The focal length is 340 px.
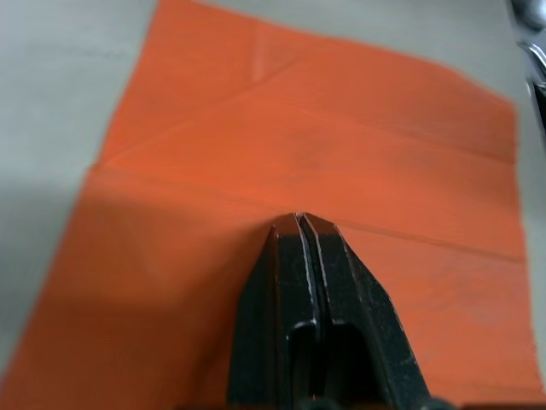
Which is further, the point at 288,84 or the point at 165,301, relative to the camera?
the point at 288,84

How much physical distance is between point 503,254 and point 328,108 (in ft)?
0.24

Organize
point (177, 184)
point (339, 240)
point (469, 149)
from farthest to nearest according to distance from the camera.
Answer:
point (469, 149)
point (177, 184)
point (339, 240)

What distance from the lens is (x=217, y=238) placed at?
91mm

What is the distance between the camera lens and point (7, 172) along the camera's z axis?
0.10 m

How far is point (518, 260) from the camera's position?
0.348 feet

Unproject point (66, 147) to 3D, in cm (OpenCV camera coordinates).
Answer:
(-6.3, -1.7, 10.0)

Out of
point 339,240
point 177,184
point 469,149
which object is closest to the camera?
point 339,240

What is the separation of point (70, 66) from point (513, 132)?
0.532 feet

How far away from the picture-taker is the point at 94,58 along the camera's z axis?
0.368ft

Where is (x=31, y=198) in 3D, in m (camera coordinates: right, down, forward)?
(-0.068, -0.002, 0.094)

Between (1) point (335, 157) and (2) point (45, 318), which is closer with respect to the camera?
(2) point (45, 318)

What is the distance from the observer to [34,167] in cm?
9.7

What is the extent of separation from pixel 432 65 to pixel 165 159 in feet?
0.37

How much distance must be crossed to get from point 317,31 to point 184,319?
11.5 cm

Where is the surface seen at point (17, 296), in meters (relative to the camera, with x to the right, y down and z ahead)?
(-0.063, 0.023, 0.082)

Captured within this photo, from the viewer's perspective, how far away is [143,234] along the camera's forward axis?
0.293ft

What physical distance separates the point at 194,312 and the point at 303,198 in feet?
0.15

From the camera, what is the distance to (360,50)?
0.13m

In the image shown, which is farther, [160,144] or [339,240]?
[160,144]

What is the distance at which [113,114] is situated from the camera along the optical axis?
106mm

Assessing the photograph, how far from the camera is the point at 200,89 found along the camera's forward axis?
0.11 m

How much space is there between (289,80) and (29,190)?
8.9 centimetres
